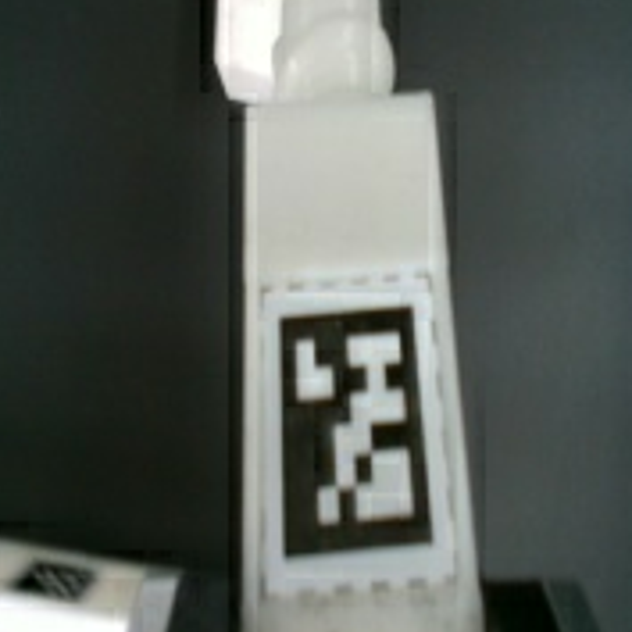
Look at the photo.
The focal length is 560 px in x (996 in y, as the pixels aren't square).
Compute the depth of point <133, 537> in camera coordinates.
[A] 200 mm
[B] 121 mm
[A] 200 mm
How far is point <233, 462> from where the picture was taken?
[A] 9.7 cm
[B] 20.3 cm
[B] 20.3 cm
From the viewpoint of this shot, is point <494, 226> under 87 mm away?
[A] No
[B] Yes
[A] No
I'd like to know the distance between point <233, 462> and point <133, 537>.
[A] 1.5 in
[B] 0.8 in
[A] 1.5 in
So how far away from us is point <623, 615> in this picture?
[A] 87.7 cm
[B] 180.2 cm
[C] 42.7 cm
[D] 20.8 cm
[D] 20.8 cm
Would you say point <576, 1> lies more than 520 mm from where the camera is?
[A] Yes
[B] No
[B] No
